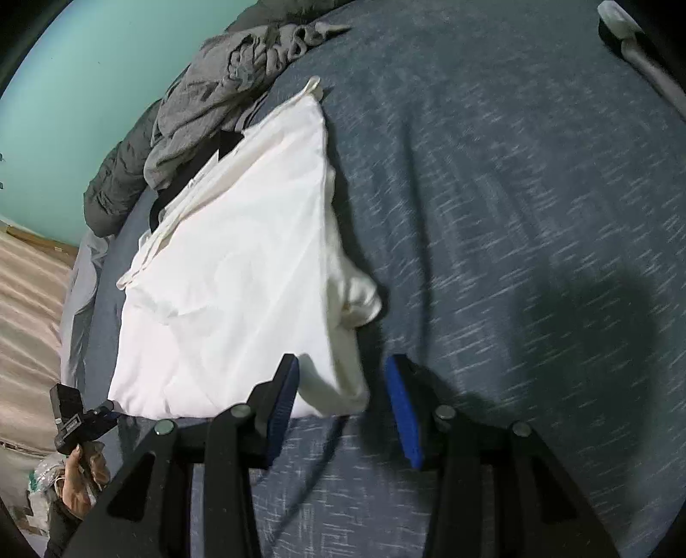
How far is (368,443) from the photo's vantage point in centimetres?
10.8

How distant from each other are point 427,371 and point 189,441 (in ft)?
0.31

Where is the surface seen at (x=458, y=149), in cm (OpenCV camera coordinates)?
(6.8, -8.4, 12.6)

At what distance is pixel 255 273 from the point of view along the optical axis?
0.16 metres

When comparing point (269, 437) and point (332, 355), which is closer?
point (269, 437)

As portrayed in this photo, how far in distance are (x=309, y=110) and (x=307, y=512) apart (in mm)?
302

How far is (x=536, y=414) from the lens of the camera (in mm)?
74

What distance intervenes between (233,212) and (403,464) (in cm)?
21.2

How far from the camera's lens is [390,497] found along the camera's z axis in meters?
0.09

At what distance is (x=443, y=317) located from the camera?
0.11 metres

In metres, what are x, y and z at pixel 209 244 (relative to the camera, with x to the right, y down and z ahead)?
(-0.113, -0.041, 0.205)

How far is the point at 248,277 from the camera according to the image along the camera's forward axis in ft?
0.54

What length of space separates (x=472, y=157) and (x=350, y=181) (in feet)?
0.26

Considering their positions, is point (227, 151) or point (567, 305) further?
point (227, 151)

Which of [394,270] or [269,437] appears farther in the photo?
[394,270]

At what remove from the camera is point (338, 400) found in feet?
0.36

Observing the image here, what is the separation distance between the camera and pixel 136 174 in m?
0.61

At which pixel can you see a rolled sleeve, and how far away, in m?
(356, 301), 0.125 m
